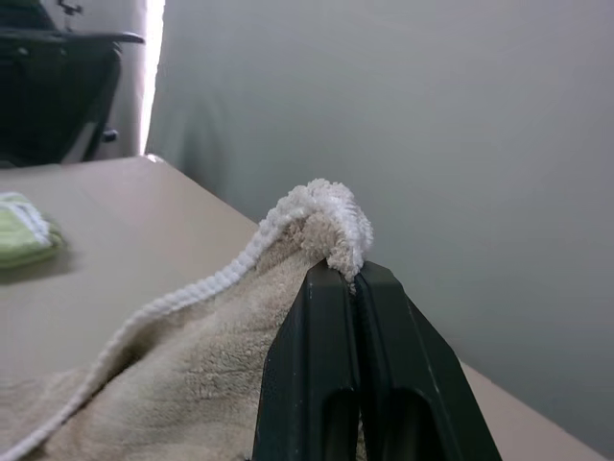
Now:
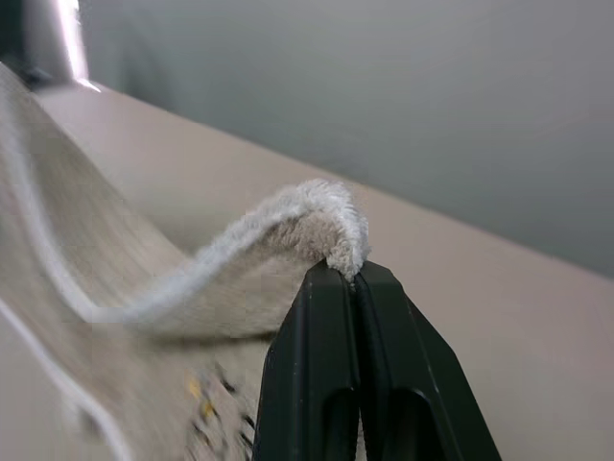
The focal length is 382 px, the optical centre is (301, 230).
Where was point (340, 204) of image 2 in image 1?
moved
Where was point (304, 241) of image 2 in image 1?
moved
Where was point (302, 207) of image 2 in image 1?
moved
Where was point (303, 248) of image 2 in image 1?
moved
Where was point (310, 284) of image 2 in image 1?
on the gripper
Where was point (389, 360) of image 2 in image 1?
on the gripper
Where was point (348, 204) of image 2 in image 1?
moved
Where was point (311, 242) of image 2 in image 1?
moved
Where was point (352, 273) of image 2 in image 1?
on the gripper
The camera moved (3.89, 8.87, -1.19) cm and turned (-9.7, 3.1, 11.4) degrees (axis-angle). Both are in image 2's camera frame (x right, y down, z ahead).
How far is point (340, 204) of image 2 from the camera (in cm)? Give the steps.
Match in image 1: it moved, so can't triangulate
Depth by eye ~ 9.3 cm
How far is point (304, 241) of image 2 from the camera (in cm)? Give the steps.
Match in image 1: it moved, so can't triangulate
Depth by eye ~ 9.8 cm
